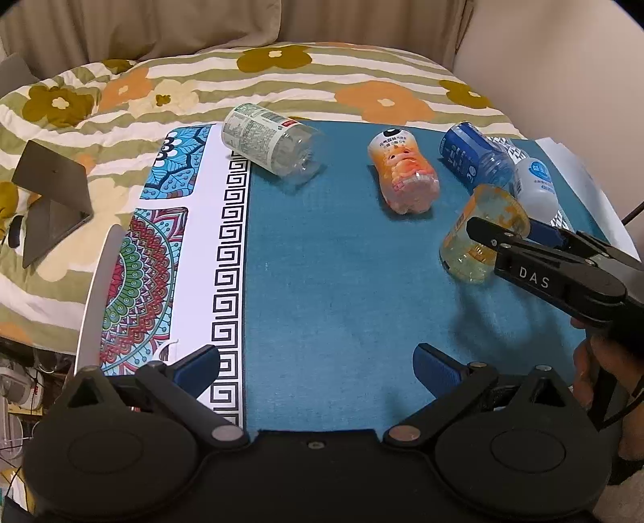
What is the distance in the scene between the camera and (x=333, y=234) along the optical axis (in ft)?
0.936

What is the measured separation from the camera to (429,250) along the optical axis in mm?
284

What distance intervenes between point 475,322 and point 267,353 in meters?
0.188

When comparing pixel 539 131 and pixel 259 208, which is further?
pixel 539 131

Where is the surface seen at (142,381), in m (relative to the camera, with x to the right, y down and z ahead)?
(-0.054, 0.032, 0.079)

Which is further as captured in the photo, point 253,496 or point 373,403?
point 373,403

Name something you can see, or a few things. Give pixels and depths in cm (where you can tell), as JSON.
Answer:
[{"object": "grey stand", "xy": [52, 197]}, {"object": "mat", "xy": [342, 262], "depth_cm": 27.1}]

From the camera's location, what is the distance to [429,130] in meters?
0.396

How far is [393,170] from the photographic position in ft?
0.876

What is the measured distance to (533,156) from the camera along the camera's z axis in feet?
1.342

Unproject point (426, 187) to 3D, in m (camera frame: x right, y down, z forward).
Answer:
(0.106, -0.088, 0.265)

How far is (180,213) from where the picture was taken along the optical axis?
0.286m

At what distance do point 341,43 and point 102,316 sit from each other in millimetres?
1366

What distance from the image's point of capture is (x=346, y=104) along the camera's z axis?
730mm

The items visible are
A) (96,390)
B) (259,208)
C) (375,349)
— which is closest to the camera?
(96,390)

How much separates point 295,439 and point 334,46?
4.367 ft

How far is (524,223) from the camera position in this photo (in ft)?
0.676

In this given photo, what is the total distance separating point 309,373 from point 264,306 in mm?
66
